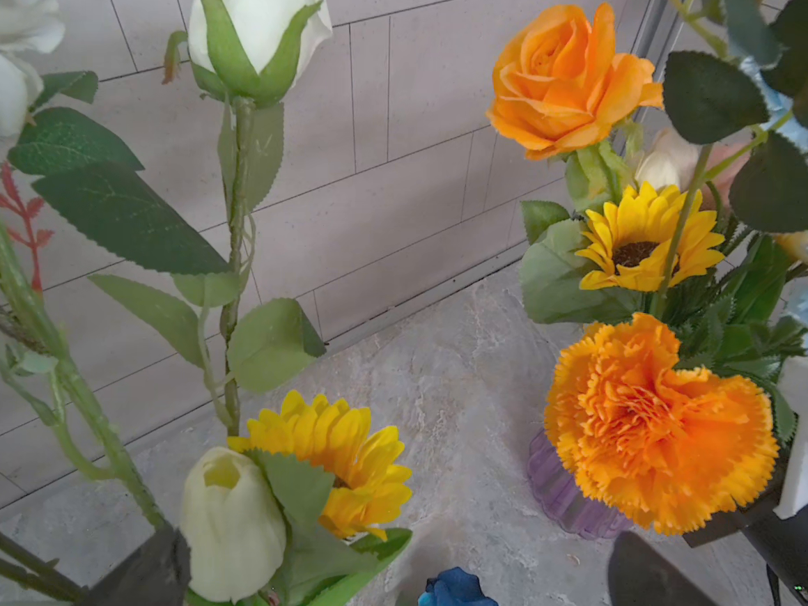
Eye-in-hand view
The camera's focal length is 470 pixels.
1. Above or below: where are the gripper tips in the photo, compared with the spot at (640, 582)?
above
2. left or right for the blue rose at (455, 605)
right
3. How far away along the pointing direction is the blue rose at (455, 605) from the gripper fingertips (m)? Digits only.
0.144
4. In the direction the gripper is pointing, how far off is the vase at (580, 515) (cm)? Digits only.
21.5
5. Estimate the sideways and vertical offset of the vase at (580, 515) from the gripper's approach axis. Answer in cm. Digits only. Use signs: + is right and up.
(+15.9, -27.1)
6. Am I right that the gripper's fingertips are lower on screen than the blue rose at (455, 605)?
no
